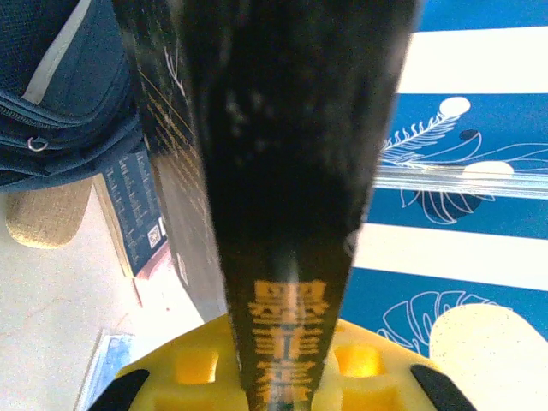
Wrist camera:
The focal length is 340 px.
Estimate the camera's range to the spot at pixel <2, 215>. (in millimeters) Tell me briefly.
270 mm from the camera.
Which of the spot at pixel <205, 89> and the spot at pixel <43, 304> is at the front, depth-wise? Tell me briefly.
The spot at pixel <205, 89> is in front.
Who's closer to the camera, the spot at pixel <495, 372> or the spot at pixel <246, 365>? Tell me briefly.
Closer: the spot at pixel <246, 365>
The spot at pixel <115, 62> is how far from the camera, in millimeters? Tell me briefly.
Somewhere near 254 mm.
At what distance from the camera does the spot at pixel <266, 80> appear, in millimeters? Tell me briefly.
It's 35 mm away.
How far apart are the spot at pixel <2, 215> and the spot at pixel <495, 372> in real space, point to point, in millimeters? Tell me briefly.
Around 808 mm, point to point.
